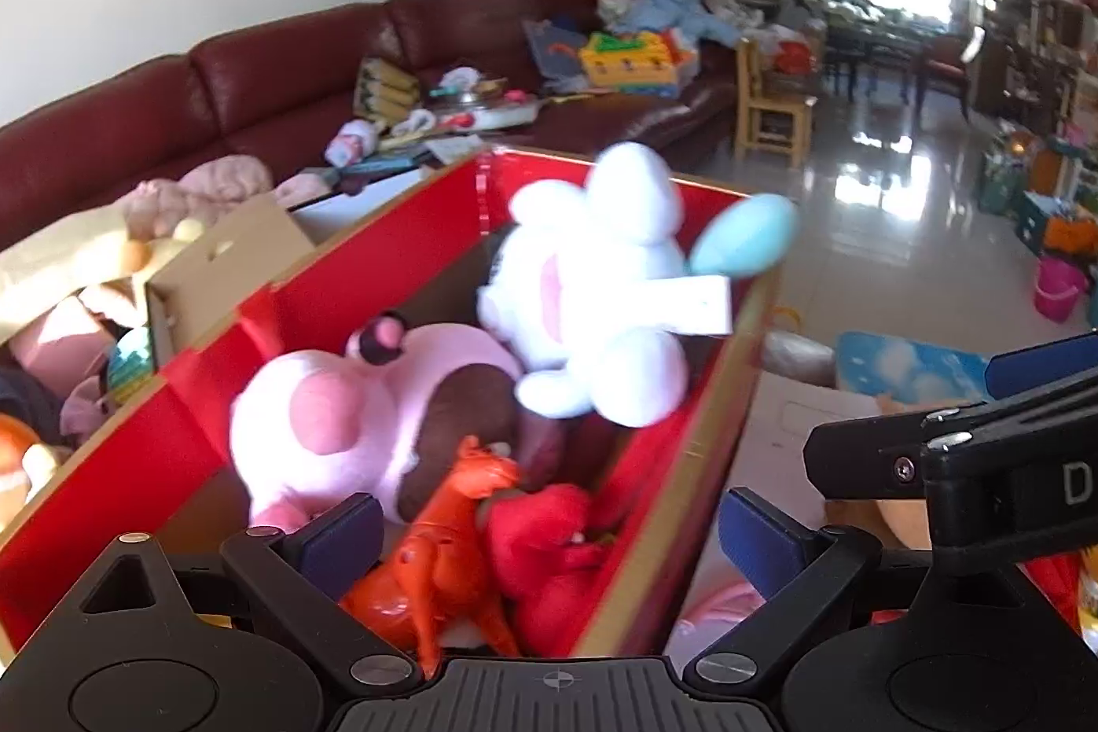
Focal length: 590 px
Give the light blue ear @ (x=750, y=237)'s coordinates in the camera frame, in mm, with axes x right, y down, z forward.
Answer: (108, -66, 307)
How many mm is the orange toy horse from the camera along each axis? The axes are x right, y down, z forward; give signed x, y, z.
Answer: (-58, 108, 271)
